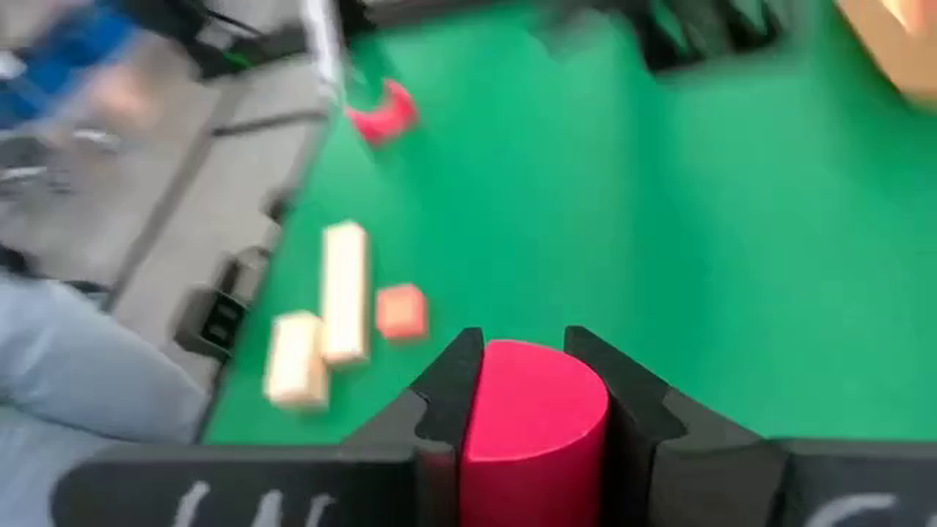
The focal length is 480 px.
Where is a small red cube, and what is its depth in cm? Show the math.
Position in the image: (398, 311)
Endpoints: (376, 311), (428, 311)
Apparent size = 428 - 376 = 52 px
Real size ≈ 3.9 cm
Depth = focal length * real size / apparent size = 480 * 3.9 / 52 = 36.0 cm
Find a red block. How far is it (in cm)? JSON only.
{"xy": [535, 415], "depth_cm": 7.0}
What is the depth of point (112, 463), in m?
0.035
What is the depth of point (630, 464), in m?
0.065
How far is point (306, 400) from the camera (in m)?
0.331
